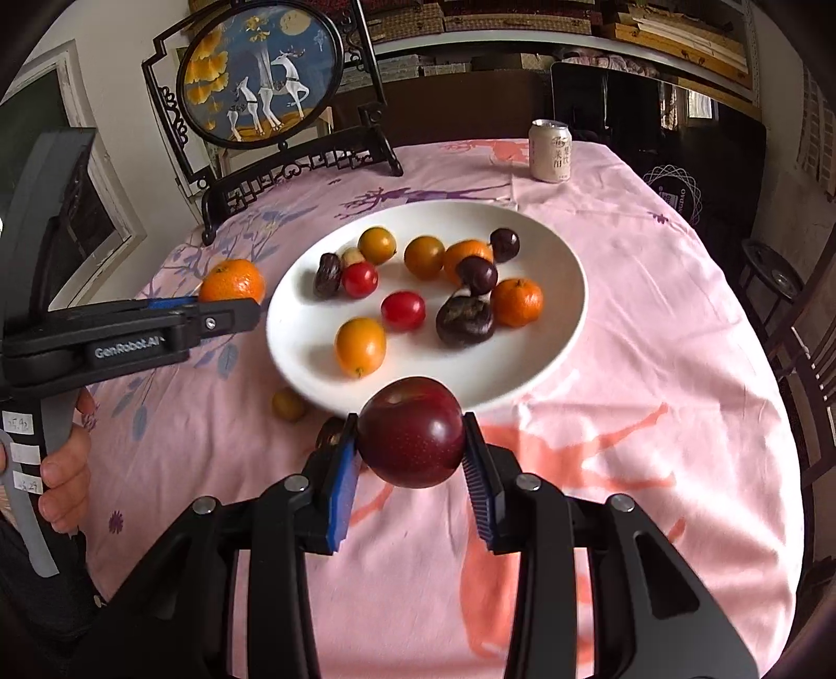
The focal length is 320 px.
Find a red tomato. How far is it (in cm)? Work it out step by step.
Location: (405, 309)
Endpoints: (381, 312), (425, 309)
Apparent size = sqrt((425 - 381)^2 + (312 - 309)^2) = 44 px
Physical size: about 3.2 cm
Distance from the camera = focal length * physical size / apparent size = 320 * 3.2 / 44 = 23.3 cm
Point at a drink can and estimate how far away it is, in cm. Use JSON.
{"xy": [549, 138], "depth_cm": 35.2}
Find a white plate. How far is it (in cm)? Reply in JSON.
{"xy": [497, 371], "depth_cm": 20.5}
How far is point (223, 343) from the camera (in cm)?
28.8
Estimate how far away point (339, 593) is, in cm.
13.4
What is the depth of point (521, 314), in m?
0.212
